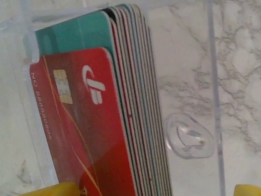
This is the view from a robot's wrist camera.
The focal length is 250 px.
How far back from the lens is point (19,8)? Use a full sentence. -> Seen from the camera, point (19,8) lies at a depth of 13.6 cm.
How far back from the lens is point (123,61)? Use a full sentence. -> Seen from the camera, point (123,61) lies at a depth of 6.3 cm.
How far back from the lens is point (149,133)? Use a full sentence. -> Seen from the camera, point (149,133) lies at a depth of 7.1 cm.
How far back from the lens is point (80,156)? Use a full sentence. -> Seen from the camera, point (80,156) lies at a depth of 8.8 cm.
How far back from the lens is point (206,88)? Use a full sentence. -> Seen from the camera, point (206,88) lies at a depth of 20.4 cm.
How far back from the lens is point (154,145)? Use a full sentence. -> Seen from the camera, point (154,145) lies at a depth of 7.3 cm.
